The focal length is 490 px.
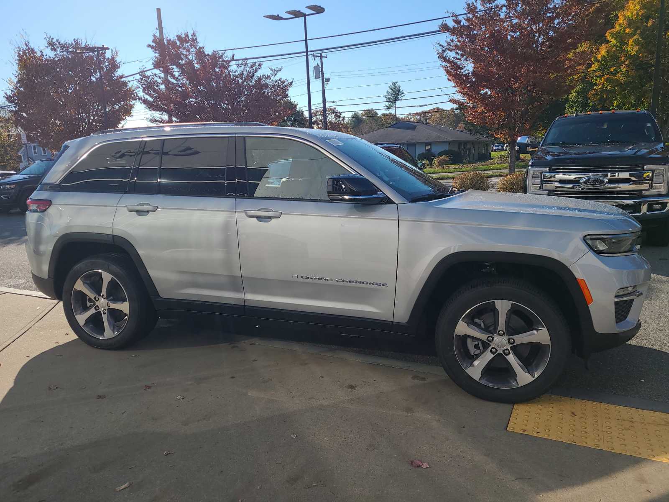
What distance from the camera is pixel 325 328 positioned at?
3.65 metres

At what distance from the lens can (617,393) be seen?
3.35 meters

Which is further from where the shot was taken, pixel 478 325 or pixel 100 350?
pixel 100 350

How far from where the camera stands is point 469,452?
8.92 ft

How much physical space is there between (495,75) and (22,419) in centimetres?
1468

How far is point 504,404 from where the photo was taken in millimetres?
3236

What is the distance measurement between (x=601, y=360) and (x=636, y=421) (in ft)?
2.94

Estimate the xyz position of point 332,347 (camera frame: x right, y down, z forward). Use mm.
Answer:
(-16, 837, 4289)

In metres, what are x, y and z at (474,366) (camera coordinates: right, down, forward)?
(0.92, 0.75, 3.23)

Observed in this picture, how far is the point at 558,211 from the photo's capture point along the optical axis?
315 cm

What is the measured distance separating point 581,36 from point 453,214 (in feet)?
46.0

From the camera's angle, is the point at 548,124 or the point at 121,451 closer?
the point at 121,451

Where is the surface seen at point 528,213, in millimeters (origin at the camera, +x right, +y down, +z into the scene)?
(1224, -233, 3111)

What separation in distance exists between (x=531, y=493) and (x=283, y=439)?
1346 mm

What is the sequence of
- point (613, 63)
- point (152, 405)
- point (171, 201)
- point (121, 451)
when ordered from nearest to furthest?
point (121, 451) < point (152, 405) < point (171, 201) < point (613, 63)

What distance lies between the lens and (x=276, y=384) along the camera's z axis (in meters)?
3.60

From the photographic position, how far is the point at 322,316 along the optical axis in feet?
11.8

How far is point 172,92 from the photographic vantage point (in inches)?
776

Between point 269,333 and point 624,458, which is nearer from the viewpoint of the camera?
point 624,458

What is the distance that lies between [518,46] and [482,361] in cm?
1333

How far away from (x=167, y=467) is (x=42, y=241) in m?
2.68

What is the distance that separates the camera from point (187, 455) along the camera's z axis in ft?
9.04

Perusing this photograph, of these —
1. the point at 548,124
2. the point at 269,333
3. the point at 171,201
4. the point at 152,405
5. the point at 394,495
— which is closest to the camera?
the point at 394,495
